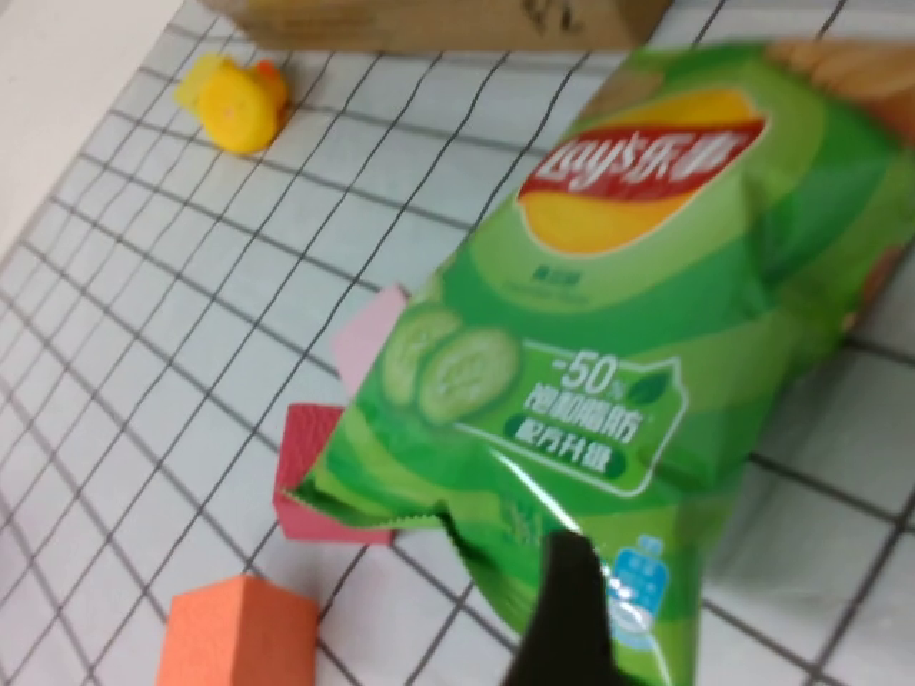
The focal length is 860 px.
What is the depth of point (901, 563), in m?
0.20
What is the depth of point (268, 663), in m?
0.27
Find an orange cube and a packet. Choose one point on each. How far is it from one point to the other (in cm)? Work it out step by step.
Orange cube: pixel (239, 632), depth ≈ 26.2 cm
Packet: pixel (582, 378), depth ≈ 18.9 cm
Difference in the image plane ≈ 12.1 cm
Depth difference = 26.2 - 18.9 = 7.3 cm
Distance = sqrt(difference in the image plane^2 + depth difference^2) = sqrt(12.1^2 + 7.3^2) = 14.1 cm
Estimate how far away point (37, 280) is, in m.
0.54
